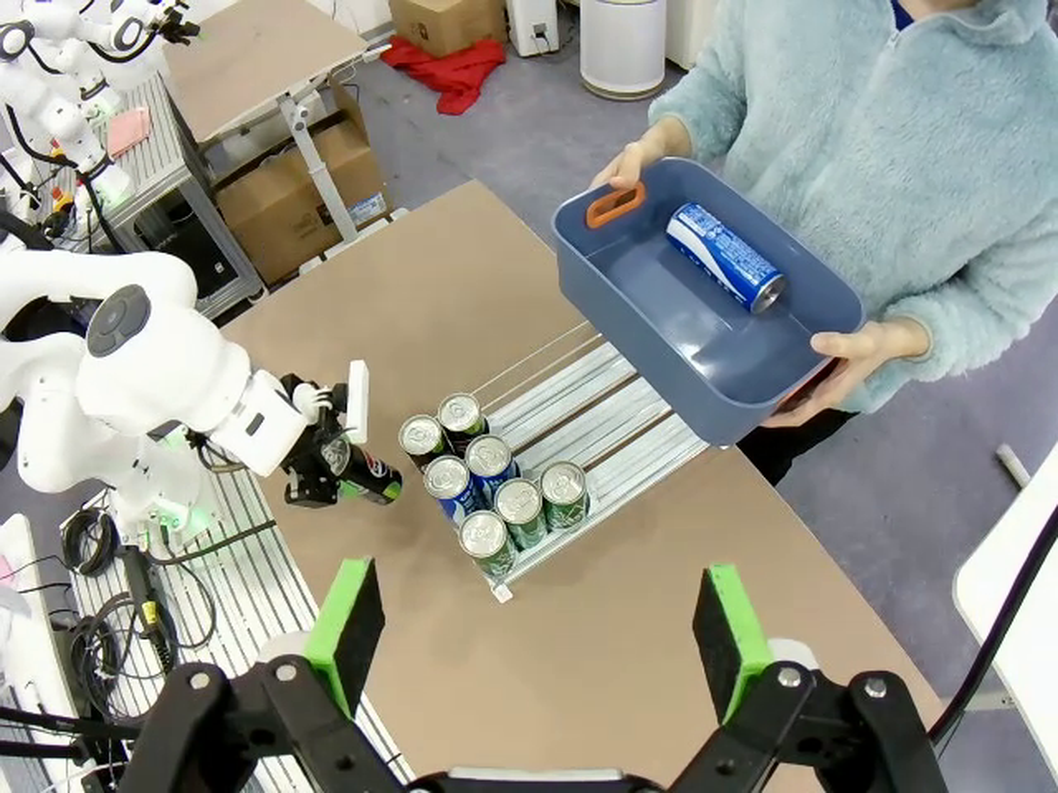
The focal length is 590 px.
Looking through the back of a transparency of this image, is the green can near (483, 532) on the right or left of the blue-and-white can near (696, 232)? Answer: right
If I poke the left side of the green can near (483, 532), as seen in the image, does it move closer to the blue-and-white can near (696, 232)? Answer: yes
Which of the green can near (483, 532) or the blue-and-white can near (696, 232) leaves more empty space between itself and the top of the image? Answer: the green can
